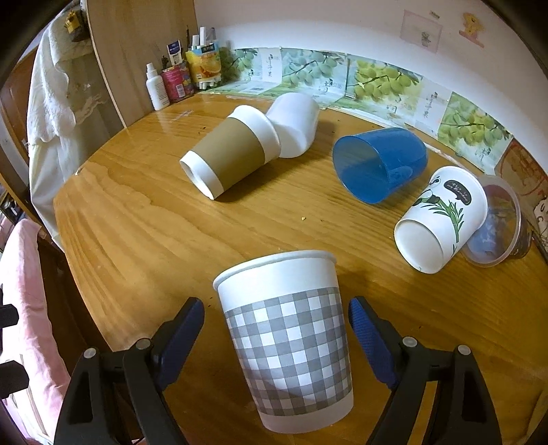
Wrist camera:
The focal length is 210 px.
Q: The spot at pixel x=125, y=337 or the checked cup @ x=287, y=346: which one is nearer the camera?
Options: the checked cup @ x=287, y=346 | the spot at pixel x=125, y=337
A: the checked cup @ x=287, y=346
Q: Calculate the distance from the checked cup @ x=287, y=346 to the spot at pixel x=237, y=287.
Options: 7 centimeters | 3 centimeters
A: 3 centimeters
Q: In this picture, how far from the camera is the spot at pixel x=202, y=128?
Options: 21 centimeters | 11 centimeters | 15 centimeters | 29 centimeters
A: 29 centimeters
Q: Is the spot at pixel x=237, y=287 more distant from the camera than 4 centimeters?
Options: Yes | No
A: Yes
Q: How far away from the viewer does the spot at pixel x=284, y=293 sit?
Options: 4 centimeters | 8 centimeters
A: 8 centimeters
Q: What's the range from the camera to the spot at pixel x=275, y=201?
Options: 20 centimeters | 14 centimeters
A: 20 centimeters
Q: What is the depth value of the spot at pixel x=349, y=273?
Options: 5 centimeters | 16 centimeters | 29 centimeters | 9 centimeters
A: 16 centimeters
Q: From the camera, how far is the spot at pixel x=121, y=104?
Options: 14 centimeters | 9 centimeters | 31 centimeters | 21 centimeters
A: 31 centimeters
